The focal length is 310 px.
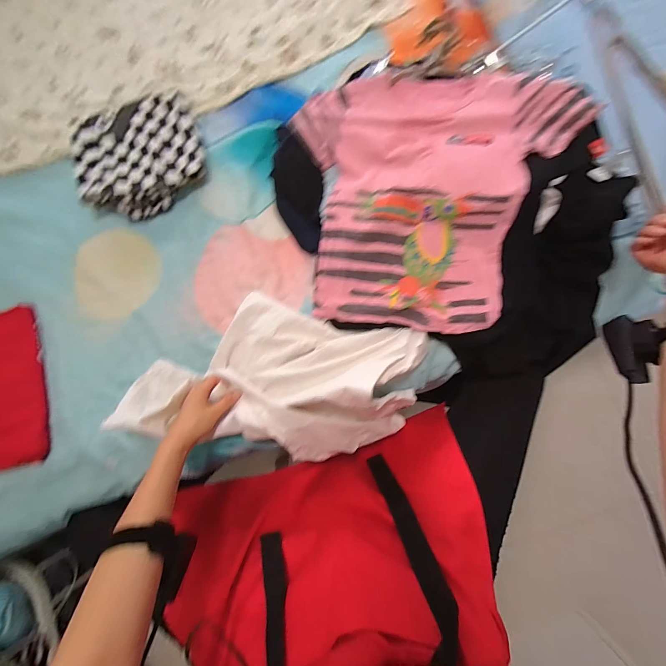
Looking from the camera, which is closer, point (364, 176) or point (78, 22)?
point (364, 176)

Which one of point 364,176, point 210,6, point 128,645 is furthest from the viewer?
point 210,6

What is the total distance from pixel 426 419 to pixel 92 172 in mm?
743

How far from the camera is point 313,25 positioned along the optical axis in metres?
0.584

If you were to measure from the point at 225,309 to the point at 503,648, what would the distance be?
58.7cm

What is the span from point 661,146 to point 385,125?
1.352 ft

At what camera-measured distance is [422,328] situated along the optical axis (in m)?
0.459

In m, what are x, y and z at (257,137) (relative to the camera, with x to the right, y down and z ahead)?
(-0.136, -0.354, 0.551)

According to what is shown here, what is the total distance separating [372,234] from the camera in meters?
0.459

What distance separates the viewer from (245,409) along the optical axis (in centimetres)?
46.9

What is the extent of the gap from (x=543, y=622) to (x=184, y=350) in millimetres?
1131

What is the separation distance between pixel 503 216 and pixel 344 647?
54.4cm

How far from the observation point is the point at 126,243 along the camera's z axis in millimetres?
553

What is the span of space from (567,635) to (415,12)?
1434mm

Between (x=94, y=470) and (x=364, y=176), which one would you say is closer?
(x=364, y=176)

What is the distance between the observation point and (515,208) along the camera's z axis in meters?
0.419

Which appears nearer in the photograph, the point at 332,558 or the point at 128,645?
the point at 128,645

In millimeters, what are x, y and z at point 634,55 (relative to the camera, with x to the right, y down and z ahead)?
(480, -441, 485)

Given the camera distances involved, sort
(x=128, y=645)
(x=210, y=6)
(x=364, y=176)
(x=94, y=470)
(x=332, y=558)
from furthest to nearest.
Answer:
(x=210, y=6) > (x=94, y=470) > (x=364, y=176) > (x=332, y=558) > (x=128, y=645)

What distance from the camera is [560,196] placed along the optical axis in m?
0.433

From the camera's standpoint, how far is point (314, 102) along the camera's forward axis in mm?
514

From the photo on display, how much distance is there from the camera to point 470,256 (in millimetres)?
457

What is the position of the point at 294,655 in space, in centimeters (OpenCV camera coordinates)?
(-4.0, 33.4, 31.6)
